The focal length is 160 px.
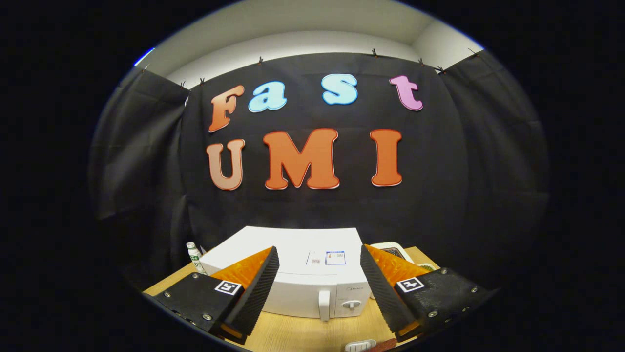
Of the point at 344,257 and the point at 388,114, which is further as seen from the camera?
the point at 388,114

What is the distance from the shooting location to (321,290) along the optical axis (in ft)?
0.73

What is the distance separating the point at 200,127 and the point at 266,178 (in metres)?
0.63

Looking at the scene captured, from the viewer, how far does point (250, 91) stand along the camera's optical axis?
0.72 metres

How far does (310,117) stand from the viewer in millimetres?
694

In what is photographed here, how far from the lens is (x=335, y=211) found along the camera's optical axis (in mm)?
712

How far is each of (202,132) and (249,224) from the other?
718mm

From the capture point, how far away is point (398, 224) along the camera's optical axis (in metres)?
0.68

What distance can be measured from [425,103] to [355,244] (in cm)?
87.9

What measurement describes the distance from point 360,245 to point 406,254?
185 mm

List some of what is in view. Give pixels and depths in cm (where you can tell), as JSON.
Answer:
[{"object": "pale wooden bench", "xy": [302, 335]}, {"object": "smooth glossy shell", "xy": [298, 274], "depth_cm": 24.7}, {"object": "white upright bar handle", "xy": [323, 305]}, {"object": "green label", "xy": [195, 257], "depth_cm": 40.6}, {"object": "small round white dial", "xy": [350, 303]}]

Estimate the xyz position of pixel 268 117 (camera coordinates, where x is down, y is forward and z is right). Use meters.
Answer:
(-0.378, 0.720, -0.247)

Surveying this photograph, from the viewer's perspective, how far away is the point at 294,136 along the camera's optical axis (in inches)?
27.88

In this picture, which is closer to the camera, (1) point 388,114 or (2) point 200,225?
(1) point 388,114

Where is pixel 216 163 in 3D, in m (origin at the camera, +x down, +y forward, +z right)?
(-0.124, 0.778, -0.577)

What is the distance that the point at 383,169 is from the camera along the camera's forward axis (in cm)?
67.2

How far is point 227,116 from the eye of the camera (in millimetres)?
751

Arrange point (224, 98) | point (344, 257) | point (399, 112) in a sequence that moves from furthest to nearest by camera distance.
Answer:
point (224, 98)
point (399, 112)
point (344, 257)
